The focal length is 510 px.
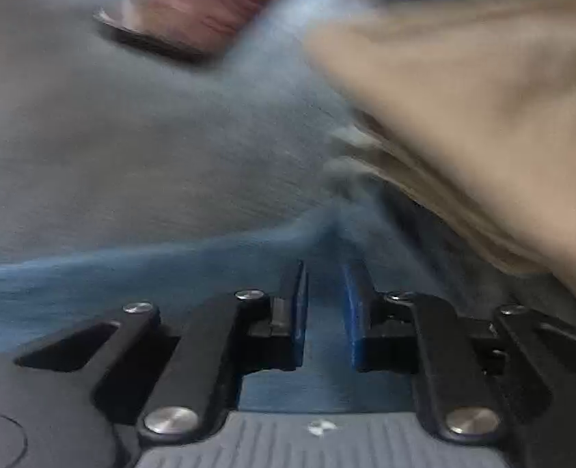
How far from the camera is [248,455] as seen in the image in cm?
5.8

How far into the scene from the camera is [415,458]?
56 millimetres

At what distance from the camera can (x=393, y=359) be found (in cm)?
9.9

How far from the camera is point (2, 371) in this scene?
7.0 cm

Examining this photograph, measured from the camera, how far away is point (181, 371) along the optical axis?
7.6 centimetres

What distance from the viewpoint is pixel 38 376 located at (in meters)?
0.069

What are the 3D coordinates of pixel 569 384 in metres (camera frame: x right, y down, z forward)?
(0.041, 0.023, 0.064)

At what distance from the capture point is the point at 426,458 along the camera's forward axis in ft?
0.184

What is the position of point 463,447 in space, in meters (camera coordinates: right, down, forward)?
(0.022, 0.027, 0.057)

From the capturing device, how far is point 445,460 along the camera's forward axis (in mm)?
56

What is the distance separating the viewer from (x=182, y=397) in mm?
69
